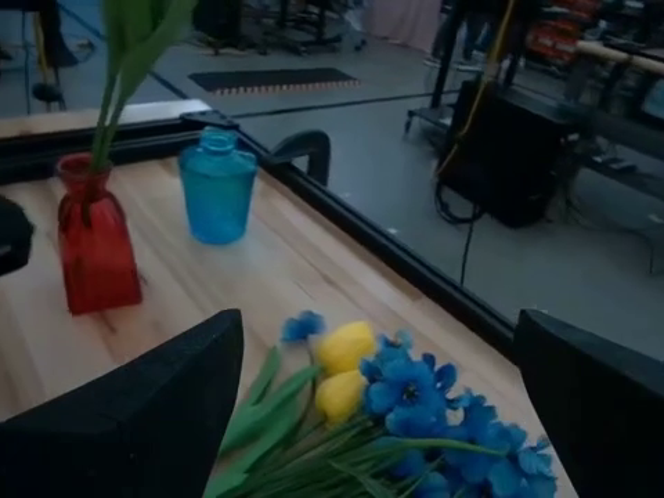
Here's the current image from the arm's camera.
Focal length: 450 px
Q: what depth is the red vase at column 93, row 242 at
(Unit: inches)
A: The camera is 12.4in from the red vase at column 93, row 242.
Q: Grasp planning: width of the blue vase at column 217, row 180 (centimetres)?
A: Roughly 6.1cm.
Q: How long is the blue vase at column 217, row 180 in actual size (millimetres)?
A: Probably 107mm.
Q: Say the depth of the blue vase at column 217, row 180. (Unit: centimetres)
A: Looks like 38.9cm.
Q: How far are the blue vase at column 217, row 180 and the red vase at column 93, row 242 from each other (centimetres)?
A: roughly 11.5cm
